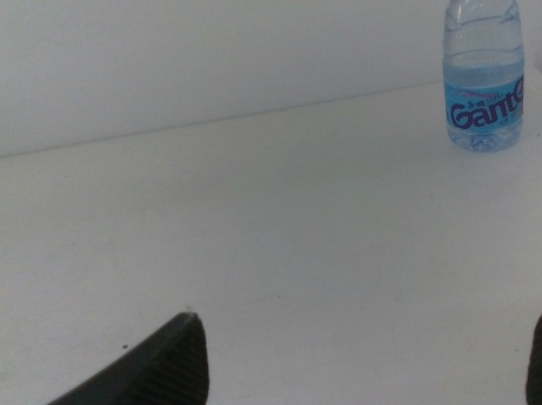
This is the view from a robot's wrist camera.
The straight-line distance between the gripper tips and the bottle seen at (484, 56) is 35.4 cm.
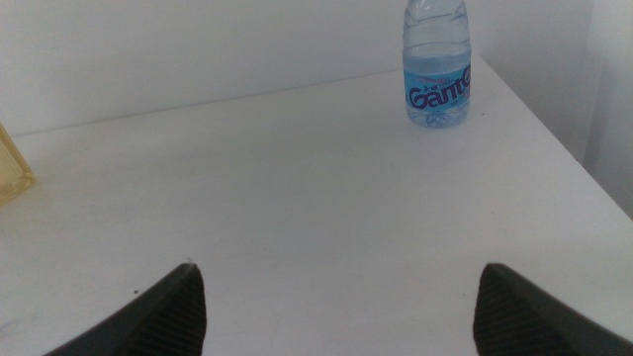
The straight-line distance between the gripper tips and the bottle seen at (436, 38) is 35.3 cm.
